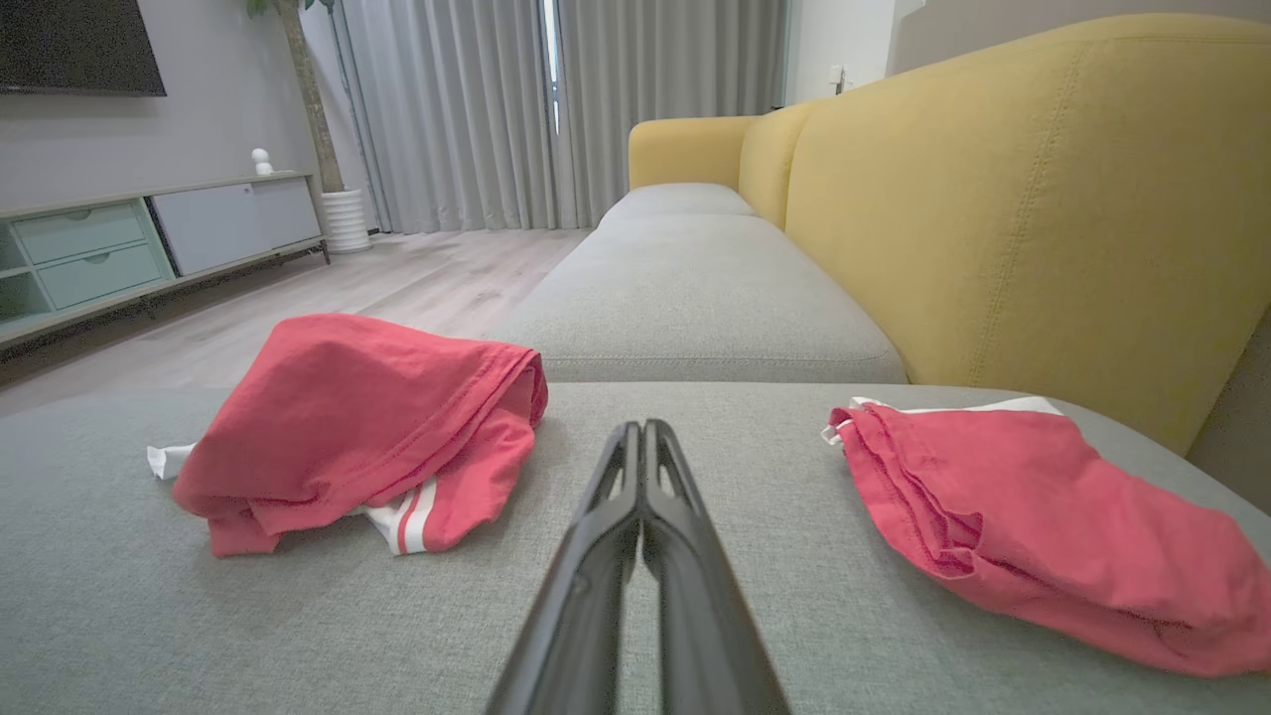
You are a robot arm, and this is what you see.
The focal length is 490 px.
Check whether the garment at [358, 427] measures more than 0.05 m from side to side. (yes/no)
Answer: Yes
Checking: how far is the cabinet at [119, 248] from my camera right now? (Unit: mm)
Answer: Its depth is about 1668 mm.
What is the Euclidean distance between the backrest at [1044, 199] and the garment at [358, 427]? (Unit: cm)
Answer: That's roughly 59.8 cm.
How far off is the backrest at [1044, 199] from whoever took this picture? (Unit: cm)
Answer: The camera is 44.8 cm from the backrest at [1044, 199].
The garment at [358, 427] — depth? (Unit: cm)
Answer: 25.7 cm.
